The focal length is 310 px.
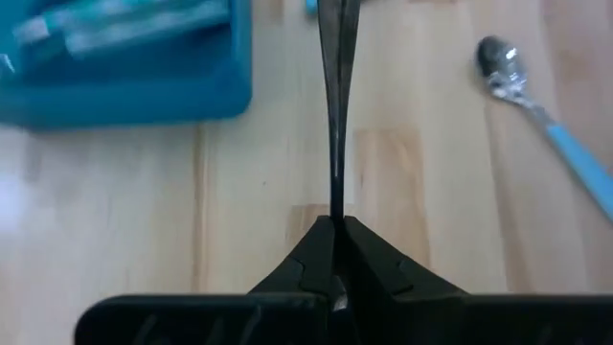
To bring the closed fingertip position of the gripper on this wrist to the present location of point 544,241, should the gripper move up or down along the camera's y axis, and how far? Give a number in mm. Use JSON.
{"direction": "down", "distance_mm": 20}

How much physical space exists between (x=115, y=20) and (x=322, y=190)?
15.9cm

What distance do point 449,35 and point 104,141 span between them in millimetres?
242

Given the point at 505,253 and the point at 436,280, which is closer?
the point at 436,280

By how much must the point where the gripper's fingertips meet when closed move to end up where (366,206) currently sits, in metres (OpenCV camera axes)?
(0.025, 0.000, 0.081)

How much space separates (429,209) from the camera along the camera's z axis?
189mm

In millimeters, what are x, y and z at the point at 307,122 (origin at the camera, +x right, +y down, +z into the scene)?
(-1, -34, 202)

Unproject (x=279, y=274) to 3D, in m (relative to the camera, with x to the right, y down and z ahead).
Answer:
(-0.006, 0.021, 0.065)

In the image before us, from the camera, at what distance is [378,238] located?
8.6cm

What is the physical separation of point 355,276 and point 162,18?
194mm

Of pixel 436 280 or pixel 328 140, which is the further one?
pixel 328 140

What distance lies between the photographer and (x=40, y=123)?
19.0cm

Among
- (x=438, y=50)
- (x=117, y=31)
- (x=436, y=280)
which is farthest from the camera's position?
(x=438, y=50)

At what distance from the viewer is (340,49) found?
0.110 meters

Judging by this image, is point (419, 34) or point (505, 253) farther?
point (419, 34)

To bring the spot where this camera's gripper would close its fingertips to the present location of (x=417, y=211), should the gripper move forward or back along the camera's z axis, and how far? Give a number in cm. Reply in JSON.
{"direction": "forward", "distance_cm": 8.0}

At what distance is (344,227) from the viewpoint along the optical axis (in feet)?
0.313

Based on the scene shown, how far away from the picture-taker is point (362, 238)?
0.282 ft

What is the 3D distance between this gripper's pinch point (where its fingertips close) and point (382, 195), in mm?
90

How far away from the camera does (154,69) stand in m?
0.210

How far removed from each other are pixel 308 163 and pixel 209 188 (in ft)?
0.213

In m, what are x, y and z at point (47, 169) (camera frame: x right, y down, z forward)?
(-0.172, -0.004, 0.202)

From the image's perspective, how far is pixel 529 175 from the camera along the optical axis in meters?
0.191

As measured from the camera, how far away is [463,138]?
7.74 inches

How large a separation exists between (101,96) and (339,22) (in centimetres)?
12.5

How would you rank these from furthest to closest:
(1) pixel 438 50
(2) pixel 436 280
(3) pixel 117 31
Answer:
(1) pixel 438 50 > (3) pixel 117 31 > (2) pixel 436 280

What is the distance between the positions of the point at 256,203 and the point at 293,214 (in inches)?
0.95
